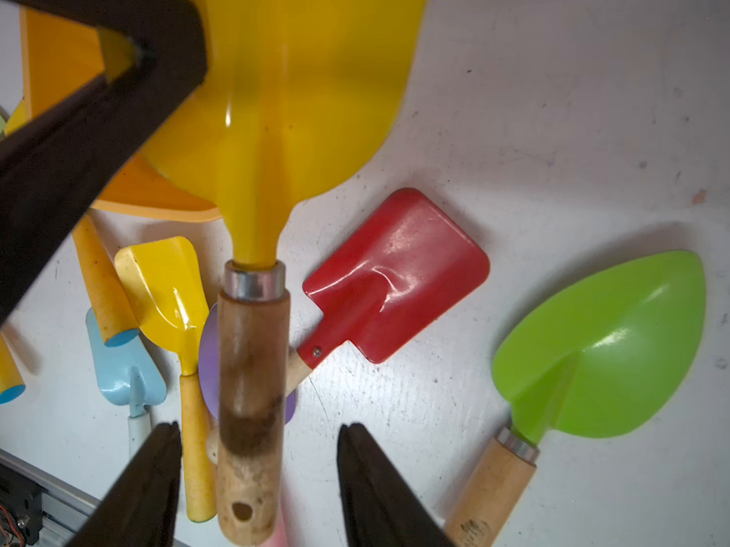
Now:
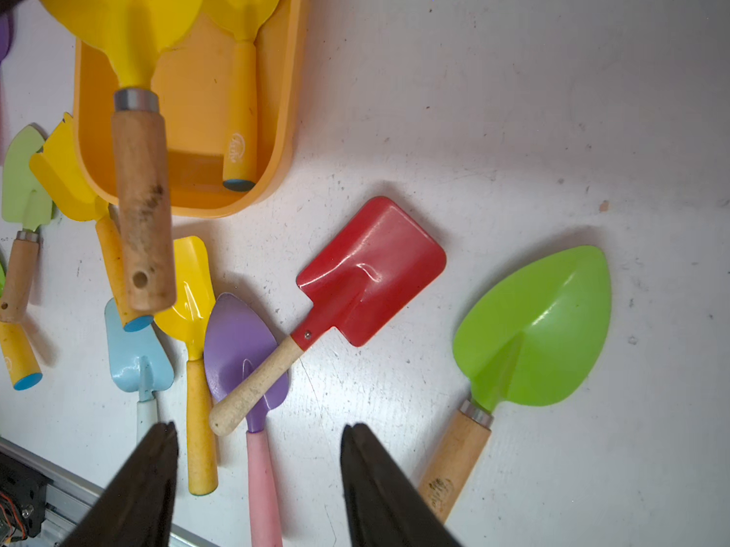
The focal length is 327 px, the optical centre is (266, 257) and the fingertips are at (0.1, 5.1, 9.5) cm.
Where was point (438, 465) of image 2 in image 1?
[472, 503]
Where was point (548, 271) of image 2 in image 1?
[622, 282]
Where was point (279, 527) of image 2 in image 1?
out of view
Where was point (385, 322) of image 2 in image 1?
[410, 337]
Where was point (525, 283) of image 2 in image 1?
[589, 296]
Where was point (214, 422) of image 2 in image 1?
[211, 450]
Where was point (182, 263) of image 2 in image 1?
[169, 265]
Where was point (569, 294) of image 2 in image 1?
[648, 310]
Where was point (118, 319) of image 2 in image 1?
[99, 334]
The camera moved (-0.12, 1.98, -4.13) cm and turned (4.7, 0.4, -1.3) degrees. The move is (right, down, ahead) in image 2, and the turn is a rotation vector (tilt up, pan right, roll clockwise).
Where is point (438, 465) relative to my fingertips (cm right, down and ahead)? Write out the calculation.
Match in image 1: (472, 503)
Lens distortion: small
Without the rotation = (472, 503) rotated by (-4.7, -0.4, 1.3) degrees = (477, 552)
Disparity in y = 552 - 465 = 87 px
Pixels from centre = 552 - 257 = 295 px
Depth = (focal length * move down - pixels from centre * move ahead) / disparity = (327 * 1.98 - 295 * (-4.13)) / 87 = (647.46 - (-1218.35)) / 87 = 1865.81 / 87 = 21.4 cm
Right of the camera: about 11.2 cm
Down from the camera: about 12.7 cm
From the fingertips = (right, down, depth) - fingertips = (11.2, 12.7, 21.4) - (0.1, 5.1, 9.5) = (11.1, 7.6, 11.9) cm
Between the fingers? no
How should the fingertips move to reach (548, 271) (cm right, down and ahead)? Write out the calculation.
Match in image 1: (622, 282)
Lens distortion: small
Without the rotation = (622, 282) rotated by (-4.7, -0.4, 1.3) degrees = (620, 317)
Disparity in x = 620 - 548 = 72 px
Pixels from centre = 620 - 266 = 354 px
Depth = (focal length * move right - pixels from centre * move ahead) / disparity = (327 * (-0.12) - 354 * (-4.13)) / 72 = (-39.24 - (-1462.02)) / 72 = 1422.78 / 72 = 19.8 cm
Right of the camera = (x - centre x) * depth / focal length = (548 - 266) * 19.8 / 327 = 17.1 cm
Down from the camera = (y - centre y) * depth / focal length = (271 - 257) * 19.8 / 327 = 0.8 cm
From the fingertips = (right, down, depth) - fingertips = (17.1, 0.8, 19.8) - (0.1, 5.1, 9.5) = (17.0, -4.3, 10.3) cm
Between the fingers? no
